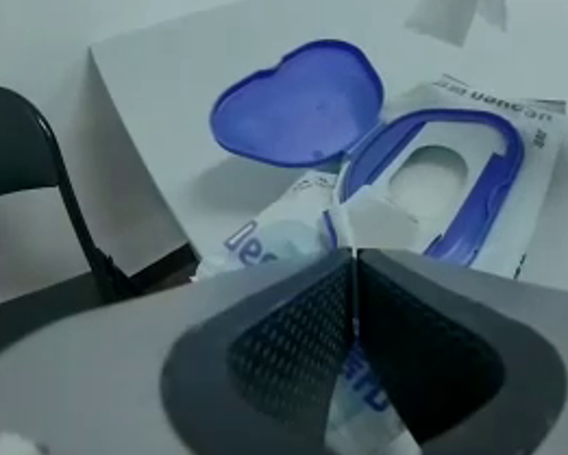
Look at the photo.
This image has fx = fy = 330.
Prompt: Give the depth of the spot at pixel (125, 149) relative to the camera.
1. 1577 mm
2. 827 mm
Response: 2.

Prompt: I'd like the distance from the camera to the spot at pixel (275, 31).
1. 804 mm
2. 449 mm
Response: 2.

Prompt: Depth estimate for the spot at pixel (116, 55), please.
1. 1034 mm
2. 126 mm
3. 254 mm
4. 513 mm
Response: 4.

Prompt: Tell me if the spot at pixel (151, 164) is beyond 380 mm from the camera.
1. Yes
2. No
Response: 2.

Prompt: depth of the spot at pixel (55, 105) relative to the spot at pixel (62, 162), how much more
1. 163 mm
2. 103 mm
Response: 1.

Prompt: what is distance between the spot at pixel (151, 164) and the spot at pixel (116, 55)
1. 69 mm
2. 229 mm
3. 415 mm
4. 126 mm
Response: 3.

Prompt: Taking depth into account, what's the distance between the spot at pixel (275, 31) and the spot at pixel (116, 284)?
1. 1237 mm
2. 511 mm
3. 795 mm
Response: 2.

